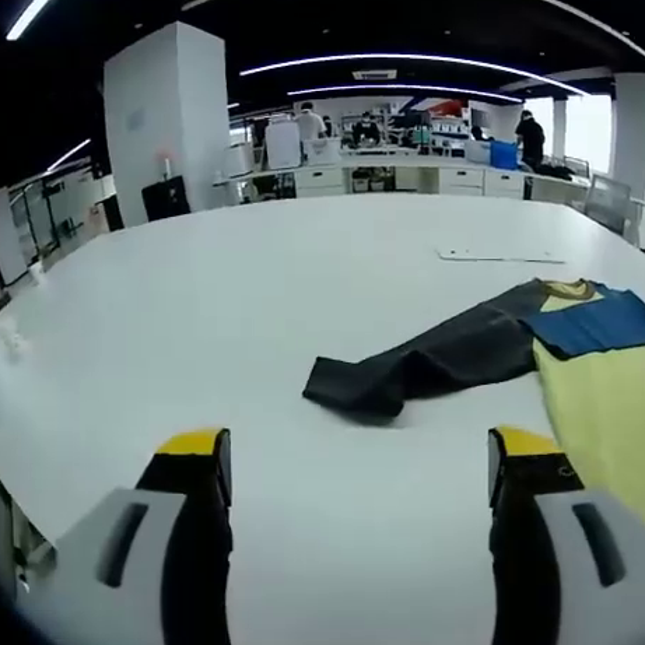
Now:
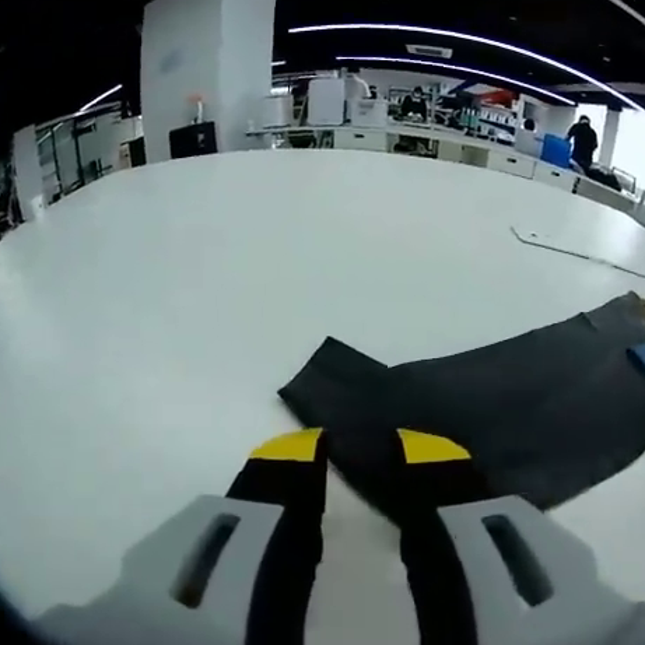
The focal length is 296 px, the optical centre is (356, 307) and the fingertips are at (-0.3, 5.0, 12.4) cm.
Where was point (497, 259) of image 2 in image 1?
[421, 277]
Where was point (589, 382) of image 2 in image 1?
[479, 344]
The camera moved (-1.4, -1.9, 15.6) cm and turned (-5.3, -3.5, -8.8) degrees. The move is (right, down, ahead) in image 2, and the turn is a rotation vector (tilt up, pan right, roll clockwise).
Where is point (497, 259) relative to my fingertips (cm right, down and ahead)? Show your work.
In image 1: (421, 277)
Lens distortion: too large to triangulate
Depth by eye: about 30.7 cm
Right of the camera: about 16.1 cm
Down from the camera: about -5.5 cm
Offset = (right, down, depth) - fingertips = (16.1, -5.5, 30.7) - (-0.3, 5.0, 12.4) = (16.4, -10.5, 18.3) cm
Between the fingers? no
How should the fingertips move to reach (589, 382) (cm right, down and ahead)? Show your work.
In image 1: (479, 344)
Lens distortion: too large to triangulate
Depth by eye: about 16.0 cm
Right of the camera: about 17.0 cm
Down from the camera: about 5.5 cm
Offset = (right, down, depth) - fingertips = (17.0, 5.5, 16.0) - (-0.3, 5.0, 12.4) = (17.3, 0.5, 3.6) cm
Between the fingers? no
